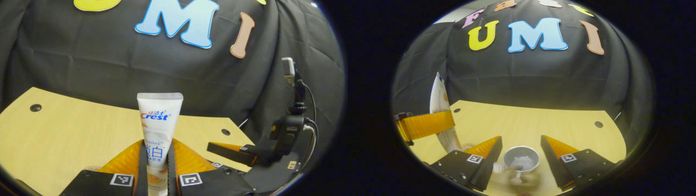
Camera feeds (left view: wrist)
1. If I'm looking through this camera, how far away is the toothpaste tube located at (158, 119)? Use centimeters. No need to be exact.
approx. 10cm
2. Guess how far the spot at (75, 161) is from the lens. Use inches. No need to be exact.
approx. 9in
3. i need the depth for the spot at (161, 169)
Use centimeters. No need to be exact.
approx. 11cm
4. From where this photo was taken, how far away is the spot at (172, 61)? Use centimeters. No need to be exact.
approx. 63cm
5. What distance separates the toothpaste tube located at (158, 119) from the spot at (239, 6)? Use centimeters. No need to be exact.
approx. 97cm
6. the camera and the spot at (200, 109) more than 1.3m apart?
nope
